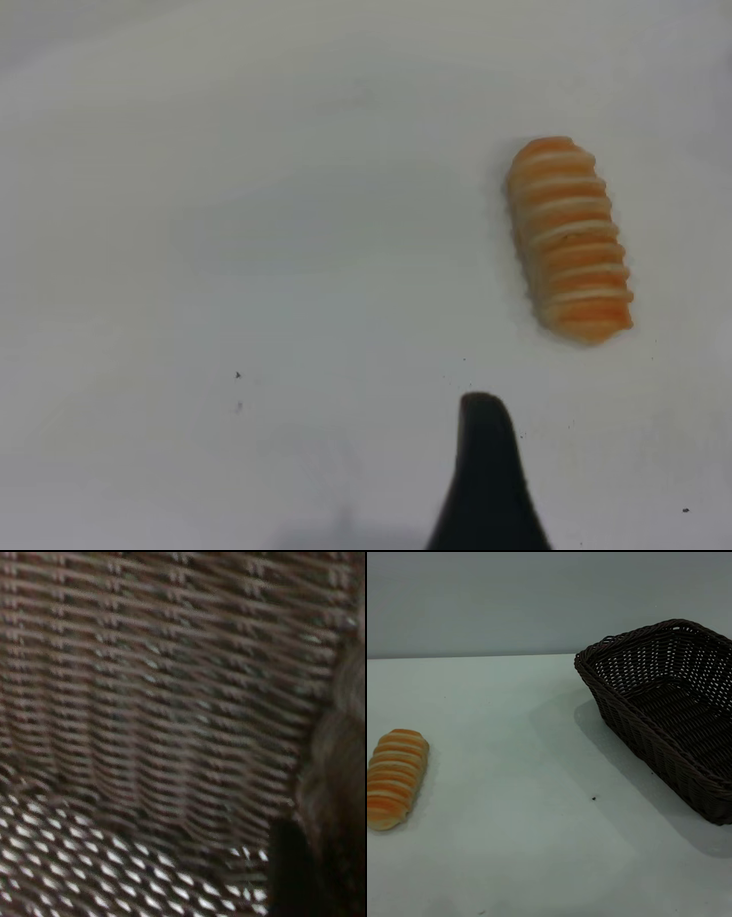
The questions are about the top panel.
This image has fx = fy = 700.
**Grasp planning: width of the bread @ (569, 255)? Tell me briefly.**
Around 6.7 cm across.

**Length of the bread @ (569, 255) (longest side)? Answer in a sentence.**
I'd say 14.8 cm.

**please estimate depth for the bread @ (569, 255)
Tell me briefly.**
Somewhere near 45.3 cm.

